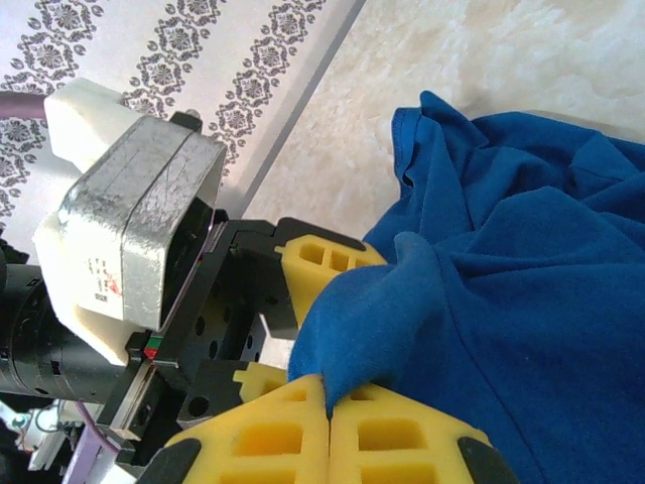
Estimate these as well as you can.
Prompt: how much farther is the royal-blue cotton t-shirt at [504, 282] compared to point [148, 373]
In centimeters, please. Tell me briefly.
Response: That's about 3.5 centimeters.

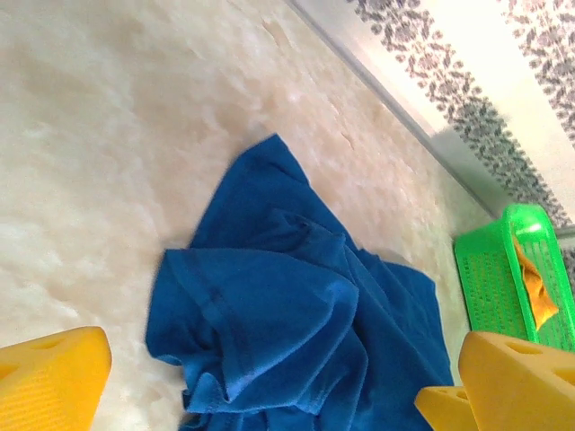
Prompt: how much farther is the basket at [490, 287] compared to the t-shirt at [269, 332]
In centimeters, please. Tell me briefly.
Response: That's about 28.7 centimeters.

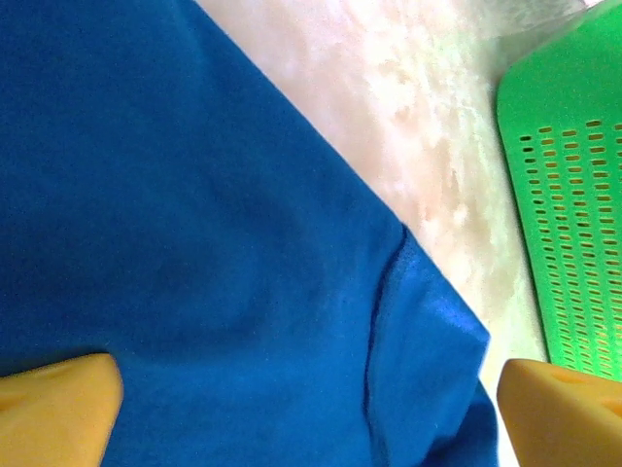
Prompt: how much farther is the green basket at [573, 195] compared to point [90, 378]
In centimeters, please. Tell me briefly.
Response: That's about 14.2 centimeters.

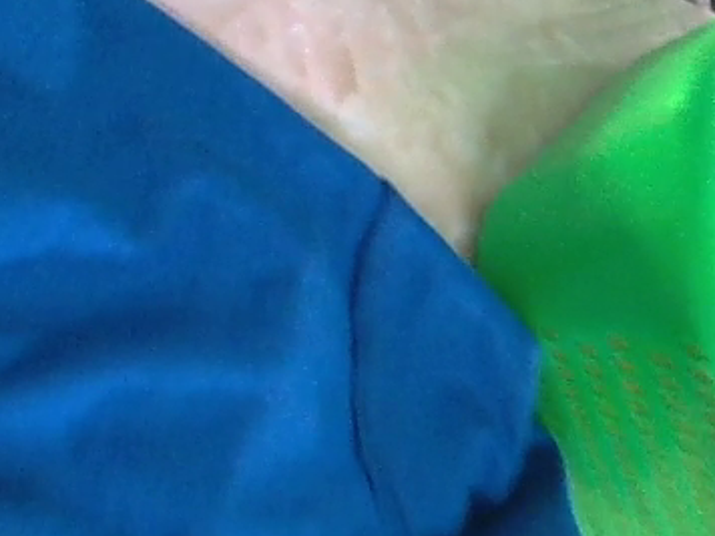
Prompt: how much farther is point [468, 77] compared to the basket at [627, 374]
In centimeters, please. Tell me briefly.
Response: That's about 5.2 centimeters.

